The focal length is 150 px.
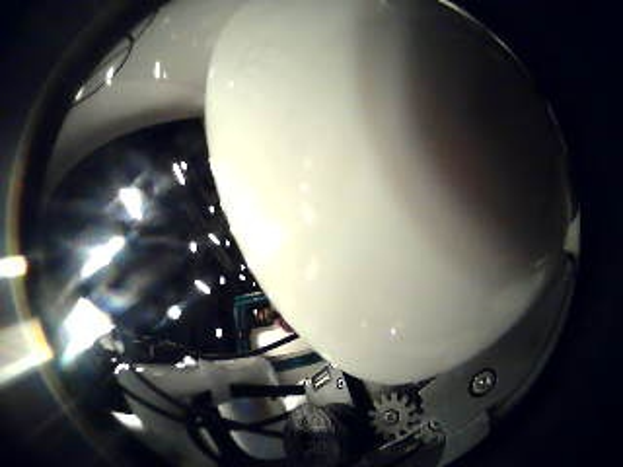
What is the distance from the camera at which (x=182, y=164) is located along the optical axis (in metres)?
3.10

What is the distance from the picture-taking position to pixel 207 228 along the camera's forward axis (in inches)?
160.39

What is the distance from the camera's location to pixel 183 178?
10.154 feet

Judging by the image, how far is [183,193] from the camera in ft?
10.54

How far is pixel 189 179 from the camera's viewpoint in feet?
11.31

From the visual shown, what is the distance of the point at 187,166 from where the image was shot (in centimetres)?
335.5

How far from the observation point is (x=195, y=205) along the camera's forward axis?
3651 millimetres
